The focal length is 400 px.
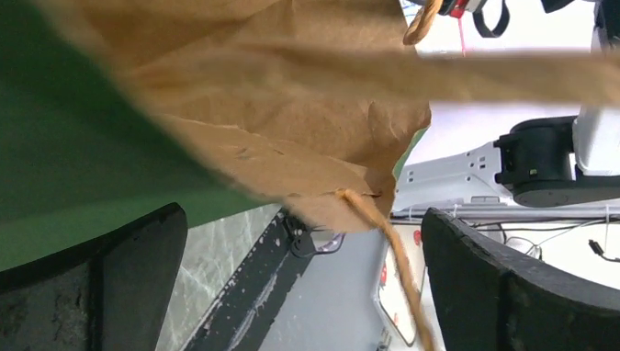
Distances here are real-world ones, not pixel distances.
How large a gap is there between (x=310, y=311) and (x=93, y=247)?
0.629 meters

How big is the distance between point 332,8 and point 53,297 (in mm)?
159

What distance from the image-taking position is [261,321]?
0.570 metres

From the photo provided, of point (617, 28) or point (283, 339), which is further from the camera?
point (283, 339)

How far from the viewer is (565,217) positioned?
822mm

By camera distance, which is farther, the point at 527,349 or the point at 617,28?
the point at 617,28

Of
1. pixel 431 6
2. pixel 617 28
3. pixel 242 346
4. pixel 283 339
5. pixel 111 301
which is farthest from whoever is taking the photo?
pixel 283 339

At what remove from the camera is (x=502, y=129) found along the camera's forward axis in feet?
2.640

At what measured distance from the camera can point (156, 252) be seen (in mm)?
120

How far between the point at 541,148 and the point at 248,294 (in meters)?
0.413

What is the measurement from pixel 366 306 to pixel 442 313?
812 millimetres

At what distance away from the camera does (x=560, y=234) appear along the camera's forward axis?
2.699 ft

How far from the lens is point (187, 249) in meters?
0.466

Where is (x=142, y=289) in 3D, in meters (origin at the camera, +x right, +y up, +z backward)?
(-0.046, -0.032, -0.111)

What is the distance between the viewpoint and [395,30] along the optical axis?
19.1cm

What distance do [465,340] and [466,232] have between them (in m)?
0.029

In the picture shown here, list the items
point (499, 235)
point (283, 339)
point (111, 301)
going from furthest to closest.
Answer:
point (499, 235), point (283, 339), point (111, 301)

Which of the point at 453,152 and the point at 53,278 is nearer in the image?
the point at 53,278

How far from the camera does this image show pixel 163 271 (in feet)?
0.408

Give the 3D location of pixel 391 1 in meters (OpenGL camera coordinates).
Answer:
(0.039, 0.084, -0.187)

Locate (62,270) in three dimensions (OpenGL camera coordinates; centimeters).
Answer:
(-5.1, -2.0, -8.3)

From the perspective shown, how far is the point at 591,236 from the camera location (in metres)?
0.790

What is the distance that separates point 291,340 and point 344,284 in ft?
0.672
